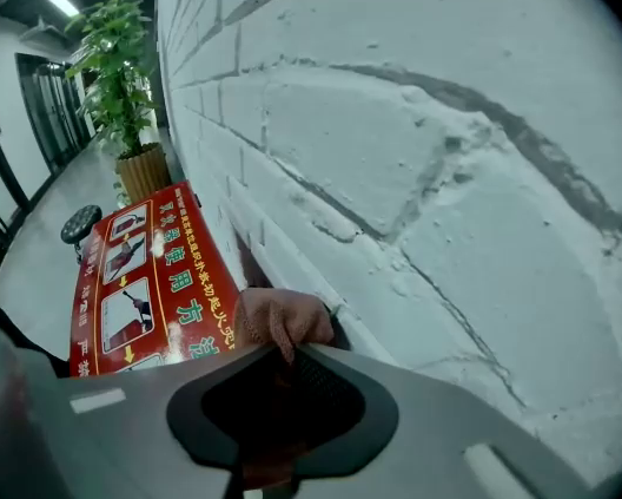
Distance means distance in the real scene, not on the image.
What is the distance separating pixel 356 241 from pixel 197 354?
4.94 inches

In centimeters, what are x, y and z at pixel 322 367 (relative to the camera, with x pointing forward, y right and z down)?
(7.5, 0.6, 5.6)

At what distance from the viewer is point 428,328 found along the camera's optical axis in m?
0.073

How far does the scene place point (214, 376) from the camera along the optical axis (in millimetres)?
58

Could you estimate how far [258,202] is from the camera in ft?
0.580

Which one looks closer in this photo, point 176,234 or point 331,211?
point 331,211

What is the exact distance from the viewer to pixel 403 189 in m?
0.063

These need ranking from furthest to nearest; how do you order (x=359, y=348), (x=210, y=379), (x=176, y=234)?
(x=176, y=234) > (x=359, y=348) > (x=210, y=379)

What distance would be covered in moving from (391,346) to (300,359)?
2.19 inches

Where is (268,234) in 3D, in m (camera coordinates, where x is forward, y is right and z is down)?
(0.186, -0.046, -0.017)

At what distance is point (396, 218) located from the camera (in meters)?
0.070

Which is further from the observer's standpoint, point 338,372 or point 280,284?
point 280,284

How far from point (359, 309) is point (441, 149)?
0.095 metres

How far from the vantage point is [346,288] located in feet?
0.373

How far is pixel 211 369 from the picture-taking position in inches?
2.44

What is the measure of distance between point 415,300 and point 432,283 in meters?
0.013

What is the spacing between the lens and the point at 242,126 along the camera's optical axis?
145mm

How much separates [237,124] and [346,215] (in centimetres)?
15.3

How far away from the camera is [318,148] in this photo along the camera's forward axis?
8.8 cm

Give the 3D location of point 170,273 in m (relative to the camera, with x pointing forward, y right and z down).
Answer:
(0.132, -0.128, 0.020)

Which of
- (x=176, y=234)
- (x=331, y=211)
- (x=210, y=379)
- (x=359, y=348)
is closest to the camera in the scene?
(x=210, y=379)

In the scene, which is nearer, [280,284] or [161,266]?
[161,266]

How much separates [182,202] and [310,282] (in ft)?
0.675
